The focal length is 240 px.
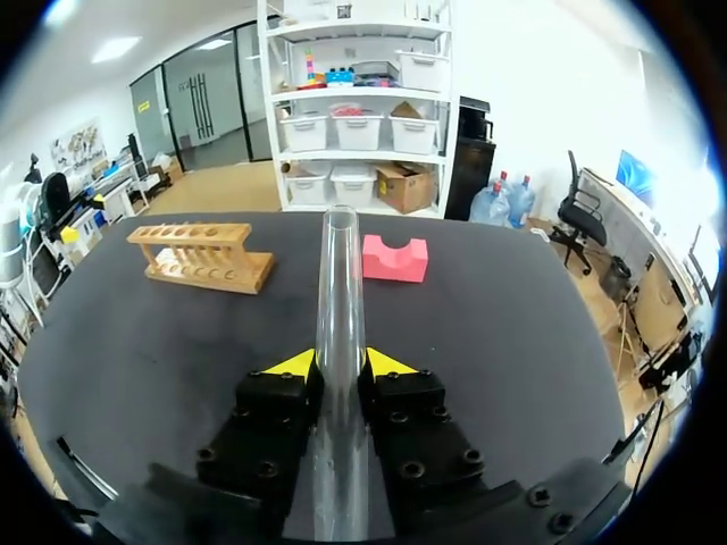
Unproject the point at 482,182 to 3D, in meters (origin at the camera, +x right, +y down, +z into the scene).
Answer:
(0.989, -0.612, 1.514)

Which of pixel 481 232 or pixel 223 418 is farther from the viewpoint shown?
pixel 481 232

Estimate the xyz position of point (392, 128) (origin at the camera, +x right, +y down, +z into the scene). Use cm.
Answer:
(26.0, -81.2, 125.9)

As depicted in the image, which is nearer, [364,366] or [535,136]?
[364,366]

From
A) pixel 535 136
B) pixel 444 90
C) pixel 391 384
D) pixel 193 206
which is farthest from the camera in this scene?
pixel 193 206

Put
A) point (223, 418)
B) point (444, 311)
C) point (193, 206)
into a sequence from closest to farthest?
1. point (223, 418)
2. point (444, 311)
3. point (193, 206)

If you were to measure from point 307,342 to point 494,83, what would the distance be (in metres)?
2.161

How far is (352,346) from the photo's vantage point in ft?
0.338

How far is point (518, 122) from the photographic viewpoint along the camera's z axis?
1.366 m

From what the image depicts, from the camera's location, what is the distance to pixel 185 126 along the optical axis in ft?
9.148

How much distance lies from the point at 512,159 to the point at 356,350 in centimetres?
229.2

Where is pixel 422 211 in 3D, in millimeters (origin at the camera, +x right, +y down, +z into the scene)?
(522, -378, 1639)

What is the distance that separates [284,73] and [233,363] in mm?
2068

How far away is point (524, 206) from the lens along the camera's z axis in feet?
5.147

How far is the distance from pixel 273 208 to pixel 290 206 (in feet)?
1.382

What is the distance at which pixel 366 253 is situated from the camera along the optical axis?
285 mm

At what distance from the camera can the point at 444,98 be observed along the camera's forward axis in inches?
41.81

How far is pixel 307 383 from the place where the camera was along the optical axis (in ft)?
0.271

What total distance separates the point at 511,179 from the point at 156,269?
2.419m

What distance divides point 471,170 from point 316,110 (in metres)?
1.268

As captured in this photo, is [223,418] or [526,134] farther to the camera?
[526,134]

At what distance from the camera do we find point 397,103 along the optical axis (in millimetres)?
1489

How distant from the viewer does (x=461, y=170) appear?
150.1 cm
